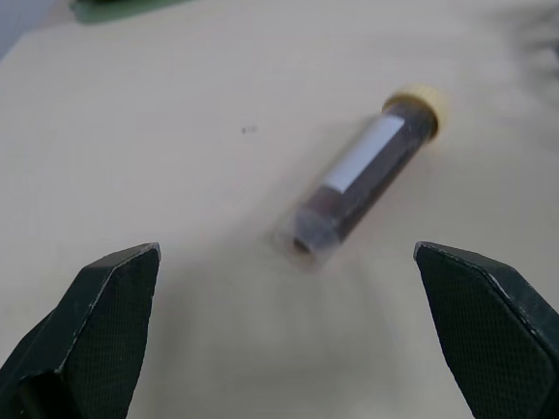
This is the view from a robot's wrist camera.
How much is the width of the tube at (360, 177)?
~2.7 cm
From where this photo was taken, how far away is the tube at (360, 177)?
~17.8 cm
